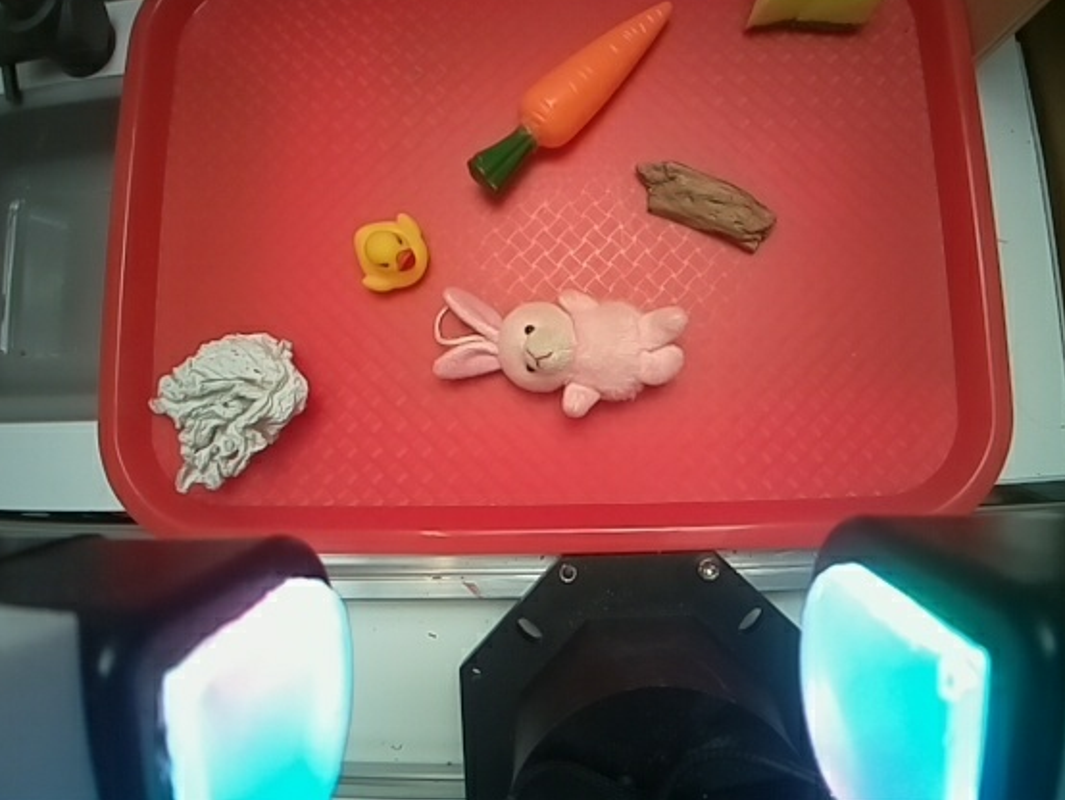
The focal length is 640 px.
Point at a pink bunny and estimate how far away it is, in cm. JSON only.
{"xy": [568, 349], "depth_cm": 25.9}
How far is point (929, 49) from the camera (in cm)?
30.0
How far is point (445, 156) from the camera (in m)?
0.30
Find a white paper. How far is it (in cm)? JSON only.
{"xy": [231, 404], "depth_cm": 27.7}
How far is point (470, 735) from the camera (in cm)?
25.5
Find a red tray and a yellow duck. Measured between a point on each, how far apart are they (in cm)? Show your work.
Red tray: at (546, 524), depth ≈ 27.7 cm
Yellow duck: at (389, 250), depth ≈ 27.6 cm
Gap in the image plane ≈ 13.8 cm
Depth gap = 27.7 - 27.6 = 0.1 cm
Straight-line distance = √(gap in the image plane² + depth gap²) = √(13.8² + 0.1²) = 13.8 cm
